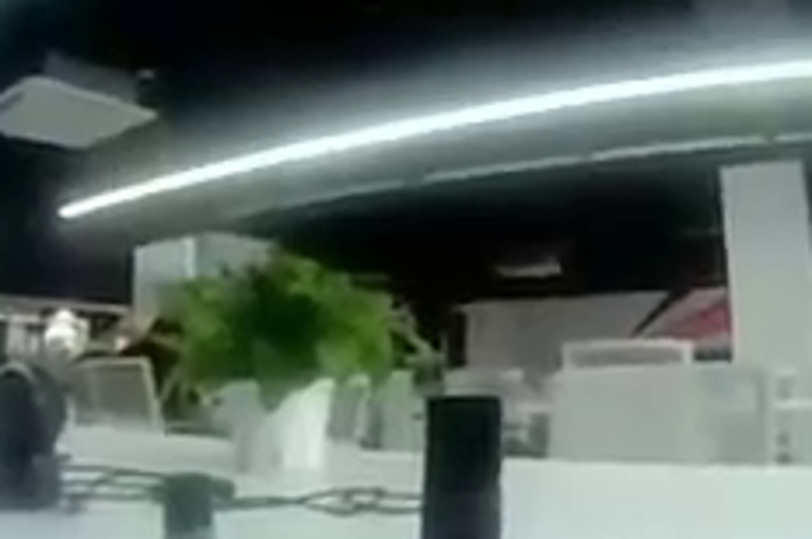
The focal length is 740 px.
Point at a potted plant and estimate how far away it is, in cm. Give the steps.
Pixel: (267, 330)
Endpoints: (215, 400), (375, 287)
Apparent size = √((375 − 215)² + (400 − 287)²) = 196 px
Real size ≈ 27.3 cm
Distance from the camera = focal length × real size ÷ apparent size = 740 × 27.3 ÷ 196 = 103.1 cm
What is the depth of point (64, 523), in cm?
60.1
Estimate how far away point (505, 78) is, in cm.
372.9
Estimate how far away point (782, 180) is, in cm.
423.5
